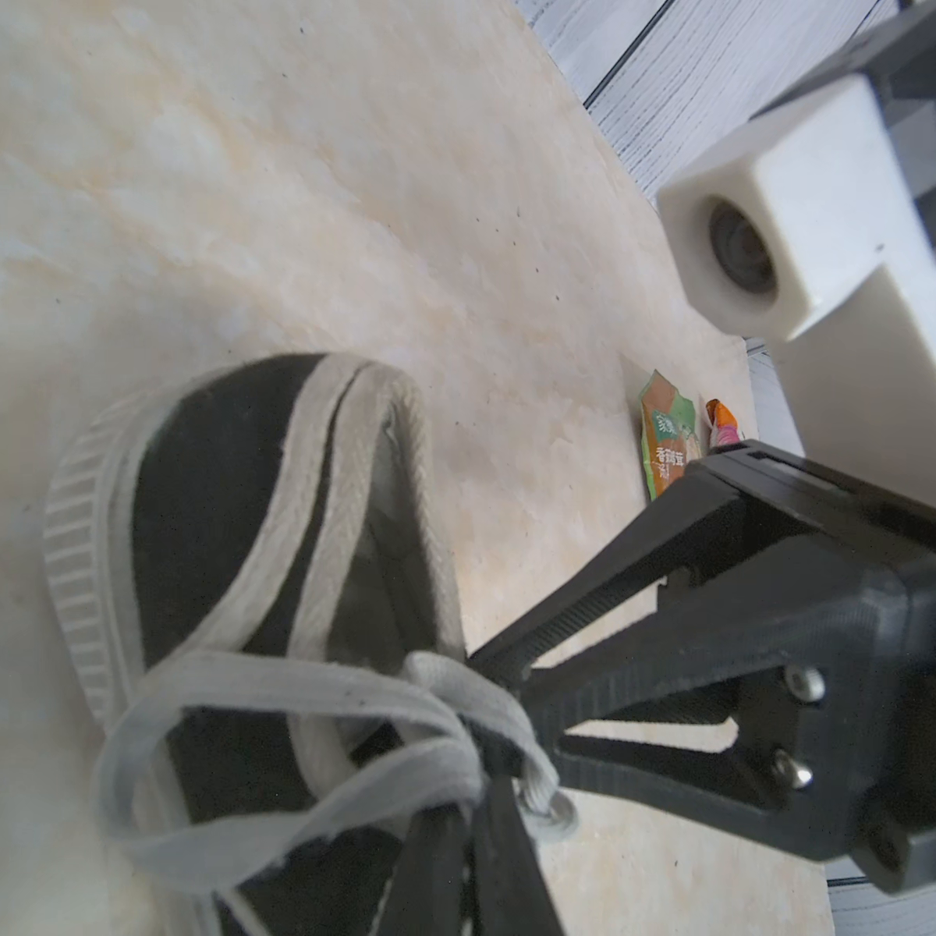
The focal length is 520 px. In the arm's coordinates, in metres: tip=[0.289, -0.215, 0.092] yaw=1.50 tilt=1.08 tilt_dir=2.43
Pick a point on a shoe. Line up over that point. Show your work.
Shoe: pixel (253, 586)
Spot straight below the gripper: (244, 756)
Gap right in the picture ≈ -0.041 m
Gap up in the picture ≈ 0.030 m
Picture right, in the arm's axes = (cos(yaw), sin(yaw)) = (cos(1.50), sin(1.50)) = (0.071, 0.997)
Picture up, in the arm's axes = (-sin(yaw), cos(yaw)) = (-0.997, 0.071)
Move = gap right × picture right + gap up × picture up = -0.041 × (0.071, 0.997) + 0.030 × (-0.997, 0.071) = (-0.033, -0.039) m
New position = tip + move = (0.289, -0.215) + (-0.033, -0.039) = (0.256, -0.254) m
Distance to move = √((-0.033)² + (-0.039)²) = 0.051 m
Lined up already (within 0.02 m)? 0.051 ≥ 0.02, so no
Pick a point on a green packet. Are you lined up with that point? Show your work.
Green packet: pixel (668, 414)
Spot straight below the gripper: (244, 756)
Gap right in the picture ≈ 0.306 m
Gap up in the picture ≈ 0.201 m
Picture right, in the arm's axes = (cos(yaw), sin(yaw)) = (cos(1.50), sin(1.50)) = (0.071, 0.997)
Picture up, in the arm's axes = (-sin(yaw), cos(yaw)) = (-0.997, 0.071)
Move = gap right × picture right + gap up × picture up = 0.306 × (0.071, 0.997) + 0.201 × (-0.997, 0.071) = (-0.179, 0.319) m
New position = tip + move = (0.289, -0.215) + (-0.179, 0.319) = (0.110, 0.104) m
Distance to move = √((-0.179)² + 0.319²) = 0.366 m
Lined up (within 0.02 m)? 0.366 ≥ 0.02, so no
